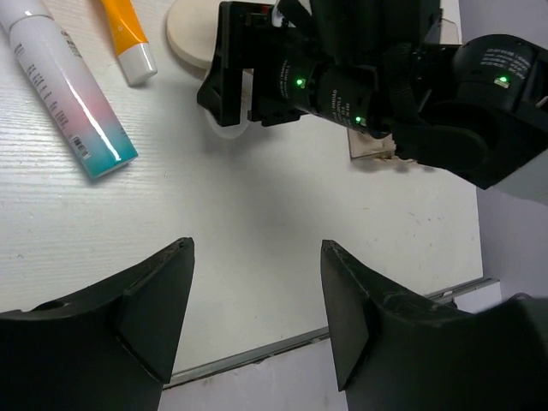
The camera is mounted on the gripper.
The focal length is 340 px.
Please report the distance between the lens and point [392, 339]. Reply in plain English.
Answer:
It's roughly 6.2 centimeters from the lens.
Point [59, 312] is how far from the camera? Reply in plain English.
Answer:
I'd estimate 6.6 centimeters.
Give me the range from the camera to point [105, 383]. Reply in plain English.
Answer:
Its depth is about 7.2 centimeters.
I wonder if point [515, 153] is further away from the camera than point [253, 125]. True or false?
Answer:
false
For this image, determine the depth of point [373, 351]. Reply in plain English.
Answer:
Point [373, 351] sits about 7.4 centimeters away.
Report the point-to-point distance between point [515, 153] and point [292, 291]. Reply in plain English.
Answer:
That's roughly 29.3 centimeters.
